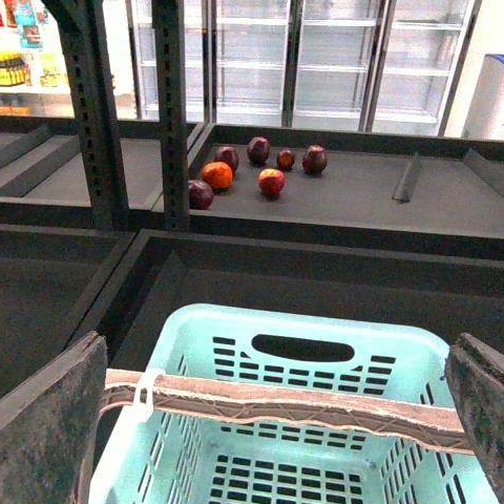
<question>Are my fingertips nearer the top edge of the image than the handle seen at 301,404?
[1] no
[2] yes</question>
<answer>2</answer>
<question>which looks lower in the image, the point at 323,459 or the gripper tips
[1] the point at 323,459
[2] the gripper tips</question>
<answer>1</answer>
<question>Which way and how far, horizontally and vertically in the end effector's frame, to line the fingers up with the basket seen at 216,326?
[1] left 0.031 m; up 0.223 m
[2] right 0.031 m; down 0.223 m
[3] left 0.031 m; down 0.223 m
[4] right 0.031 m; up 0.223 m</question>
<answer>3</answer>
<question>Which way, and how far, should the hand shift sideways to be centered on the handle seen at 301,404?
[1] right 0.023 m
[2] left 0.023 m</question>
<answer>1</answer>
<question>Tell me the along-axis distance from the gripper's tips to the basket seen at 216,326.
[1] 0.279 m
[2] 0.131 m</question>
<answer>1</answer>
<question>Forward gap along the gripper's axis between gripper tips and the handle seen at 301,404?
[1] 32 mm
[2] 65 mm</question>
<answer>2</answer>
